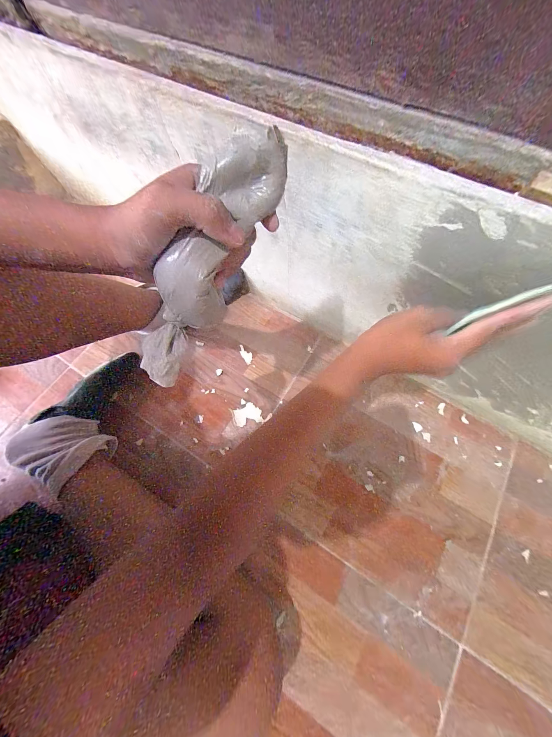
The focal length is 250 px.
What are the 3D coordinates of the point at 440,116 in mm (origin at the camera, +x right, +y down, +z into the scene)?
(134, -206, 208)

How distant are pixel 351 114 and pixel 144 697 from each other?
0.645 m

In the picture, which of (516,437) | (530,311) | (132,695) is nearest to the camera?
(530,311)

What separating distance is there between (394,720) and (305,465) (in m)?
0.322

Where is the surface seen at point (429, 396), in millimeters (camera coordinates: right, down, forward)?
(293, 54, 484)

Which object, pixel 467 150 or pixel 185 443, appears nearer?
pixel 467 150

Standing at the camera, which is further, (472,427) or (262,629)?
(472,427)

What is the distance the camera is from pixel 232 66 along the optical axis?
0.839 ft

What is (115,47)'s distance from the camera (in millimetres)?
301

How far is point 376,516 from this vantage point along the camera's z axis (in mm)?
414

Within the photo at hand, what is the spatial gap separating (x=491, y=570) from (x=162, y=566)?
1.621 feet

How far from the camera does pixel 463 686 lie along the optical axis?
13.55 inches

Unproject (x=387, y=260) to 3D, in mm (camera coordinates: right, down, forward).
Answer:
(135, -131, 308)

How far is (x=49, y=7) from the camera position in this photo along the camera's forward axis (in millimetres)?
308

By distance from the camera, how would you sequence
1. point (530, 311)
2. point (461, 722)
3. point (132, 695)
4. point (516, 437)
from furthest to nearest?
point (516, 437) > point (461, 722) > point (132, 695) > point (530, 311)

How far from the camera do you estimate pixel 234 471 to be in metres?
0.454

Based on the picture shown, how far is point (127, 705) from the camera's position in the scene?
279 millimetres

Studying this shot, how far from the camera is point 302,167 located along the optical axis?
0.878 feet

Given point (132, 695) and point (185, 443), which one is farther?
point (185, 443)

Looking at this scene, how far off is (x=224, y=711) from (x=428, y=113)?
0.696 m

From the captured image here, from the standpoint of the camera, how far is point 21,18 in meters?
0.346

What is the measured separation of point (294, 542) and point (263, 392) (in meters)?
0.251

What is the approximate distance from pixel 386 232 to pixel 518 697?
24.13 inches
